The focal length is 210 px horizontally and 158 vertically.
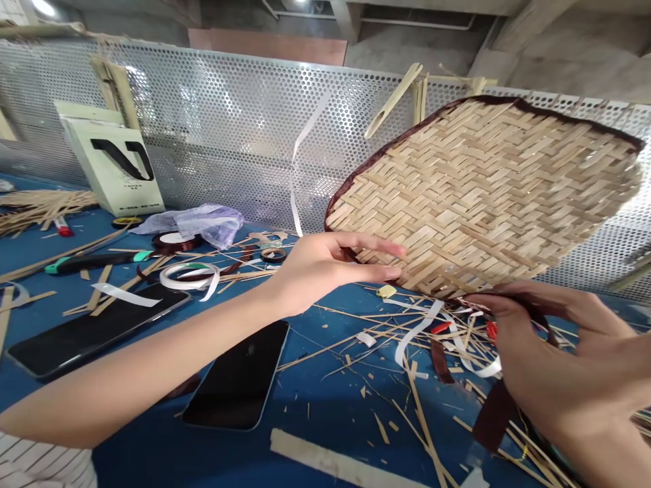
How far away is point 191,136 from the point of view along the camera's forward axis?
8.408 feet

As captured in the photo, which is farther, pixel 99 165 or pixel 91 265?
pixel 99 165

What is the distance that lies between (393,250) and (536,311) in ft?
0.360

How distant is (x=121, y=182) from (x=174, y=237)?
266 millimetres

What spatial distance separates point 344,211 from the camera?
202 millimetres

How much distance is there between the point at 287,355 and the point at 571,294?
0.992 feet

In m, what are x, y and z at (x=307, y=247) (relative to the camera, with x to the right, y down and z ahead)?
(-0.014, 0.004, 0.166)

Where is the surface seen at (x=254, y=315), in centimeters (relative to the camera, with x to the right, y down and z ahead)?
(-5.1, 6.8, 15.4)

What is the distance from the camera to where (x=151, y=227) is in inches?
21.82

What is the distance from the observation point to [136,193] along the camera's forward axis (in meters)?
0.606

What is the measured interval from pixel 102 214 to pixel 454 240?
0.909 m

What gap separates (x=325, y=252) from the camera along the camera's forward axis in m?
0.167

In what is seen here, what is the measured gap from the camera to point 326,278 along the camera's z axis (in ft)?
0.489

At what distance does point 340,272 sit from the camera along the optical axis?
0.151 m

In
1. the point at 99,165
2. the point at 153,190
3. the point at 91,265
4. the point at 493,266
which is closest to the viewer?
the point at 493,266

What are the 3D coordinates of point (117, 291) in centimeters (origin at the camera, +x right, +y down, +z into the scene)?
(-32.7, 10.0, 34.2)

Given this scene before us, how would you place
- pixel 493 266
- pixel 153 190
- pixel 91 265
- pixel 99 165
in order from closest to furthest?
pixel 493 266, pixel 91 265, pixel 99 165, pixel 153 190

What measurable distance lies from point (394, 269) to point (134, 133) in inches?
29.07

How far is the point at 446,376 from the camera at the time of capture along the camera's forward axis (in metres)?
0.289

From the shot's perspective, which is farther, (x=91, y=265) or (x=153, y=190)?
(x=153, y=190)

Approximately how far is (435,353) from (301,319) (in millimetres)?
214

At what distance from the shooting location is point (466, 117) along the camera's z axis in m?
0.179
